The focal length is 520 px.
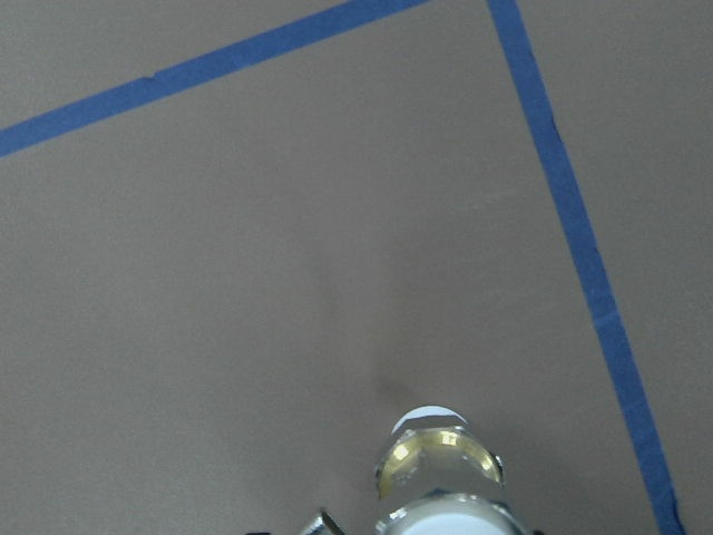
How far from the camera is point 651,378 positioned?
19.7 cm

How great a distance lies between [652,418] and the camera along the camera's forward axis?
0.197 m

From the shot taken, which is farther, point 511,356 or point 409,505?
point 511,356

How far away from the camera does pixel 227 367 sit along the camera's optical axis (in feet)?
0.670

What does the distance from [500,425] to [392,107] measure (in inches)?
5.07

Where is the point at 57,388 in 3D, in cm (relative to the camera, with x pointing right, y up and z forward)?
(-12.1, -4.8, 20.8)

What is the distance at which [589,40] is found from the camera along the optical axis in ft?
0.630

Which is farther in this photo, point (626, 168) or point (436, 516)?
point (626, 168)

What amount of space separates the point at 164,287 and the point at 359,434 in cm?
9.6

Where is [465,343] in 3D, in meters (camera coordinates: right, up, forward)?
(0.042, -0.029, 0.199)

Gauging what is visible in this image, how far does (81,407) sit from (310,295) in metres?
0.103

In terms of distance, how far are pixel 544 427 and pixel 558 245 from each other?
7.0cm

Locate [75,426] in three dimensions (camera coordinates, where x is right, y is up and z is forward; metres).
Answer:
(-0.114, -0.063, 0.208)

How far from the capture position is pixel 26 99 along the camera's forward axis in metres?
0.204

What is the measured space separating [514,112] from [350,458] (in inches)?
5.81

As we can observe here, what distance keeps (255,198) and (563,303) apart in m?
0.125

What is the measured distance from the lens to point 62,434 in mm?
209

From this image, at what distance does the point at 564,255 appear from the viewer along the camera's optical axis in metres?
0.196

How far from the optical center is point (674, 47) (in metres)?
0.191

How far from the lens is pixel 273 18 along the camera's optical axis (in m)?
0.197

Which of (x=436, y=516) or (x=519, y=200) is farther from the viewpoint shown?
(x=519, y=200)
